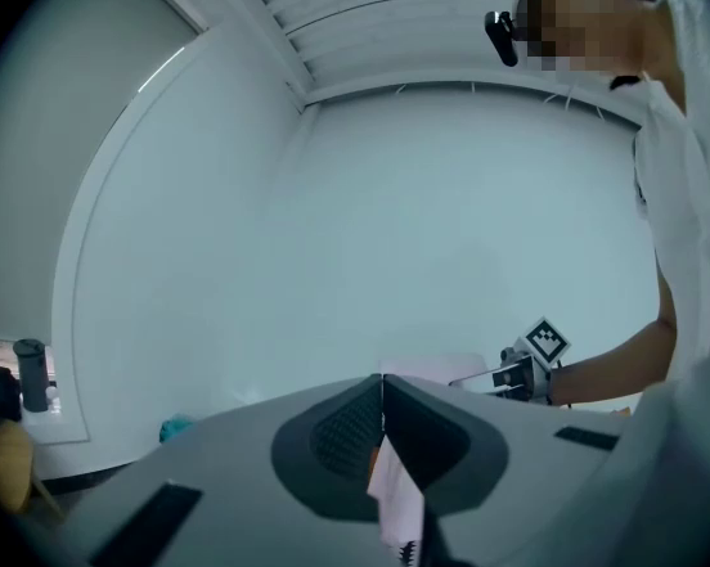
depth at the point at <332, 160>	1.134 m
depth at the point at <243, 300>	1.155 m
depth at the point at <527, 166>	0.703 m
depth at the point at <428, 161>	0.910 m
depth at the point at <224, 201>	0.948 m
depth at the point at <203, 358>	0.915 m
